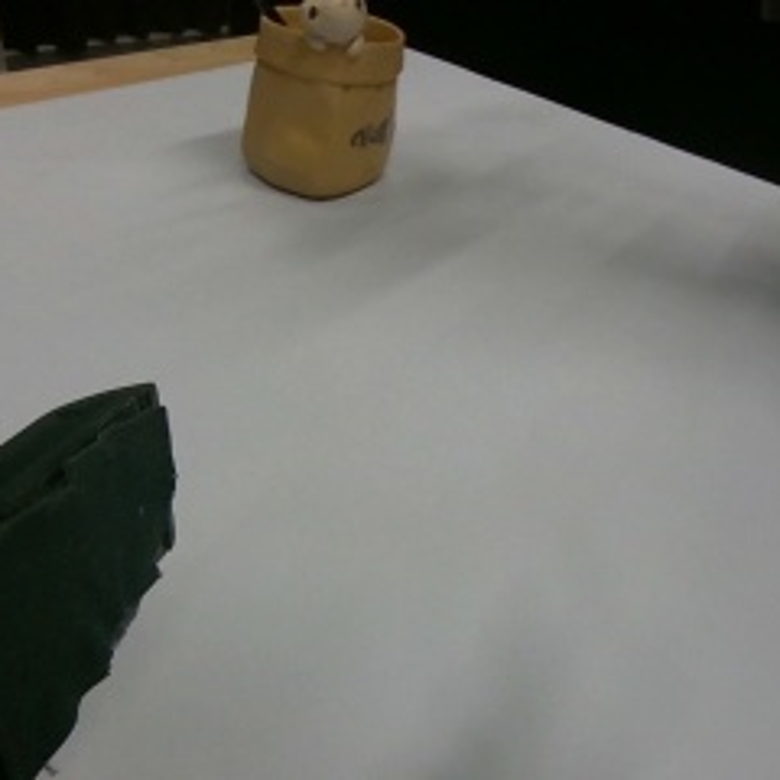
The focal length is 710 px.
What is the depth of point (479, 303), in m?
0.326
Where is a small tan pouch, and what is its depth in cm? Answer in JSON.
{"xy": [323, 92], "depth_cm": 34.2}
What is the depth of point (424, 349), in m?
0.291
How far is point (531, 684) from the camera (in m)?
0.187
